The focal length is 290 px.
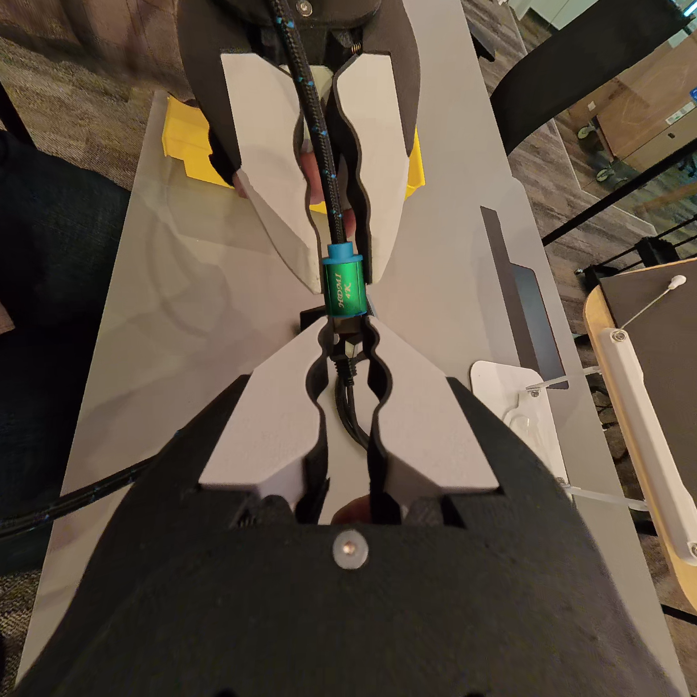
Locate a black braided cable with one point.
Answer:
(320, 124)

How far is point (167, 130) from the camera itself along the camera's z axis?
0.972 ft

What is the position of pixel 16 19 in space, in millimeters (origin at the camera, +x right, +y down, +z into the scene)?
(-222, -220, 195)

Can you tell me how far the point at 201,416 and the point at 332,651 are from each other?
2.35 inches

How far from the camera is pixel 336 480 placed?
313 millimetres

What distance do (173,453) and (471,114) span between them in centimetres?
97.2

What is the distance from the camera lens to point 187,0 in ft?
0.34

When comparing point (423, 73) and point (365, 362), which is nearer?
point (365, 362)

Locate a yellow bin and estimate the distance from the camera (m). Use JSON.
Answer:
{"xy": [184, 147], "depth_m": 0.314}

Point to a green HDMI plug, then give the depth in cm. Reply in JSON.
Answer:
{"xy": [343, 282], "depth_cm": 12.6}

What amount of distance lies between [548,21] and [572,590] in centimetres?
634.1

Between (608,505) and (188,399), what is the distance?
646 millimetres

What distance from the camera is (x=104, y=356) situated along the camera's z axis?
0.26 m

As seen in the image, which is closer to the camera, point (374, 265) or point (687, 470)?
point (374, 265)

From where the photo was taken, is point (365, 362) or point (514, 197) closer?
point (365, 362)

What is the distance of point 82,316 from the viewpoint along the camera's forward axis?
32.0 centimetres

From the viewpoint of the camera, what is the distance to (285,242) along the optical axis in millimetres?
119

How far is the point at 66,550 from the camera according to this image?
0.22m

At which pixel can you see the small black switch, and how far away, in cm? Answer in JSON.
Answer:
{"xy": [344, 334], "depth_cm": 14.1}

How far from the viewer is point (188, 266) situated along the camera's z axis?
1.051 ft

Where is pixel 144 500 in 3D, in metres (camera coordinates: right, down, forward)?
(-0.042, 0.031, 0.060)
